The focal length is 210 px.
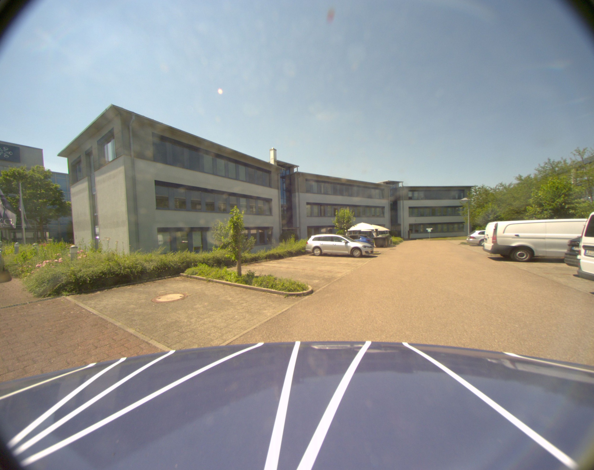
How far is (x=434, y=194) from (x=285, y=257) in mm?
39154

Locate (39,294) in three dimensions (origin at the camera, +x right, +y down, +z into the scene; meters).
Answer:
(-6.44, 1.41, 5.20)

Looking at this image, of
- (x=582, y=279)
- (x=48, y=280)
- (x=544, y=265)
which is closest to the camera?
(x=582, y=279)

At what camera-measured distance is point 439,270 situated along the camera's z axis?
8.63 metres

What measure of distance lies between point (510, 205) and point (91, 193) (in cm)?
4362

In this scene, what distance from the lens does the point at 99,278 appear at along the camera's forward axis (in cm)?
582

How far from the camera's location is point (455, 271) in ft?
27.6

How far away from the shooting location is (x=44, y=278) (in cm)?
546

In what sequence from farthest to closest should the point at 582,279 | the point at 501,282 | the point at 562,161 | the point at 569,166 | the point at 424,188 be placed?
the point at 424,188
the point at 562,161
the point at 569,166
the point at 501,282
the point at 582,279

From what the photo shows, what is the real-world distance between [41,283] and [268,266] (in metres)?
7.37

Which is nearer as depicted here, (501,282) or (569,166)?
(501,282)

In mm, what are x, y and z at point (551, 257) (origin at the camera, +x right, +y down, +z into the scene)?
(10724, 857, 8836)

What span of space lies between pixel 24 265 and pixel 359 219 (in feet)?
109

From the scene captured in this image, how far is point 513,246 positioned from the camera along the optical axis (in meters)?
9.41

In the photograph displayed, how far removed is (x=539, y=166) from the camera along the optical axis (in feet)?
80.7

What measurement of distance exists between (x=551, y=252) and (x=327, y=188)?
2504cm

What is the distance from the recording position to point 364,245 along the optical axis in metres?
13.1

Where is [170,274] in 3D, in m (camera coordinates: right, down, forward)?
(-4.57, 1.34, 7.48)

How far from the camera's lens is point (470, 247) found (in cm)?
1853

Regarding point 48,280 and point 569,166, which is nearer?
point 48,280

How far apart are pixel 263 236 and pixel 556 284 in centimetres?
2103

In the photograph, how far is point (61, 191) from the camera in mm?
28626

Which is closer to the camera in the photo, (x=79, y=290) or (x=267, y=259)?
(x=79, y=290)
